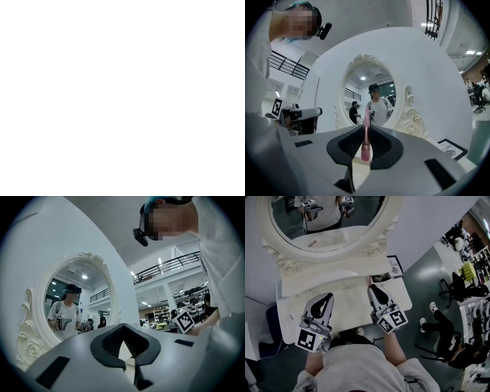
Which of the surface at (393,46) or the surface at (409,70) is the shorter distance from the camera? the surface at (409,70)
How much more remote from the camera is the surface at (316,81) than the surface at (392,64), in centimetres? 56.0cm
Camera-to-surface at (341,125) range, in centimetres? 44.5cm
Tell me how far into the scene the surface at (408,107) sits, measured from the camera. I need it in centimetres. 28.2cm
